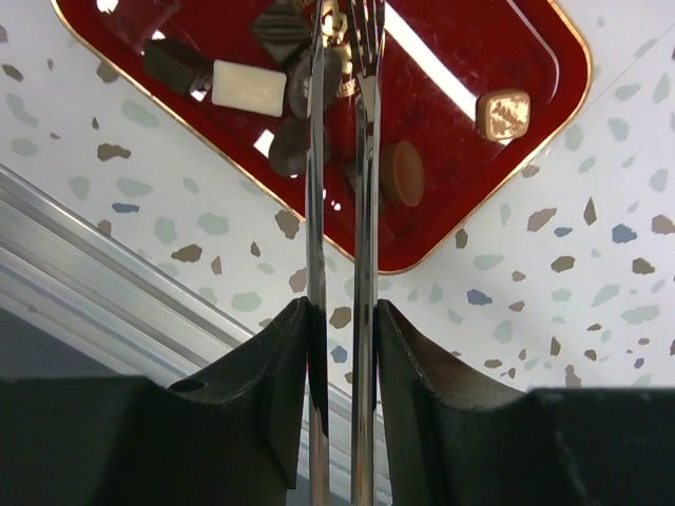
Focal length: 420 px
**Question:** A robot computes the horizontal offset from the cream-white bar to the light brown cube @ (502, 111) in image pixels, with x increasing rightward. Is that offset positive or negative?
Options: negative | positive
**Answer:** positive

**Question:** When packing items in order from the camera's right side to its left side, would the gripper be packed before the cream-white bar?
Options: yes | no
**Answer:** yes

